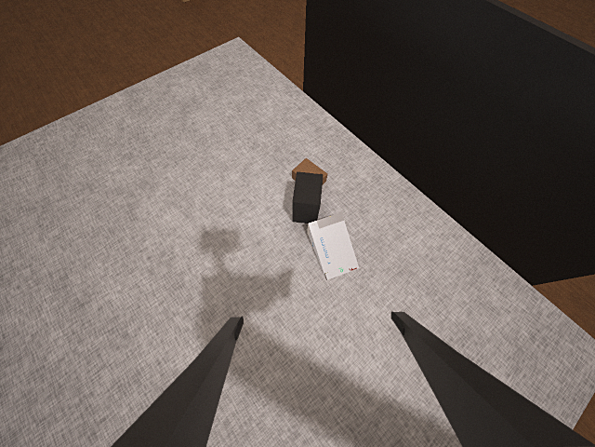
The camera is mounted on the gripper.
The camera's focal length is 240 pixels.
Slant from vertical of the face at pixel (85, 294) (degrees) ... 90
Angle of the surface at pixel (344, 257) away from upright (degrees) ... 66
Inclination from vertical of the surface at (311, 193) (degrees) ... 90
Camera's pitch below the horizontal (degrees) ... 67
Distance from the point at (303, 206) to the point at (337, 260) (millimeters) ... 122
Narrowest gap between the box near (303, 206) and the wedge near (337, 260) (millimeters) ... 9
